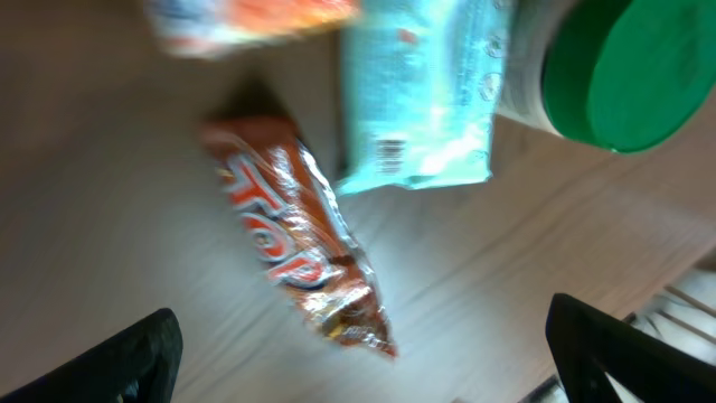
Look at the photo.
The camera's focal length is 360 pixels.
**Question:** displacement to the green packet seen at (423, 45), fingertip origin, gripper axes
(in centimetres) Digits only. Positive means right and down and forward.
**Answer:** [+2.9, -6.7, +9.6]

